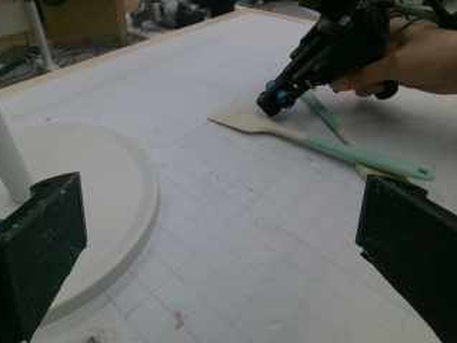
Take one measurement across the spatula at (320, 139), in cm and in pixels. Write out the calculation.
Real size: about 20.4 cm
Endpoints: (217, 111), (429, 170)
Size in the image = sqrt((429 - 217)^2 + (170 - 111)^2) = 220 px
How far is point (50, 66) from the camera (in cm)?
188.2
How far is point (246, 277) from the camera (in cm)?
19.9
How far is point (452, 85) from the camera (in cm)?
28.5
